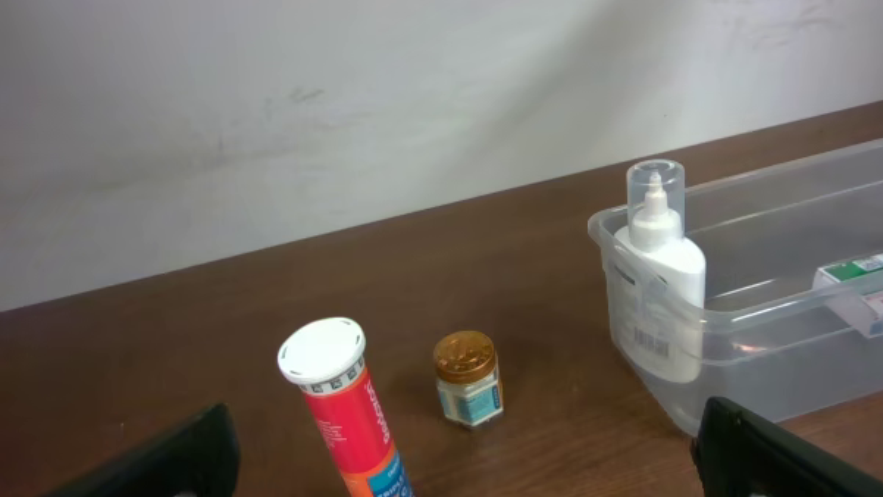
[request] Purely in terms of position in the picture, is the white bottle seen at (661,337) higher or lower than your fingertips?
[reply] higher
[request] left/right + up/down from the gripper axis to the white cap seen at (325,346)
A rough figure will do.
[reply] 54 millimeters left / 37 millimeters down
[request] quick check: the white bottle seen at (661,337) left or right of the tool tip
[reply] right
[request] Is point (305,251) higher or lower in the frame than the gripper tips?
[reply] higher
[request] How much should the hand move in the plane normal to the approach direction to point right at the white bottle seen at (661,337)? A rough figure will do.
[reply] 105 millimeters right / 83 millimeters down
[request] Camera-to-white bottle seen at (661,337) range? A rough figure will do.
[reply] approximately 262 millimeters
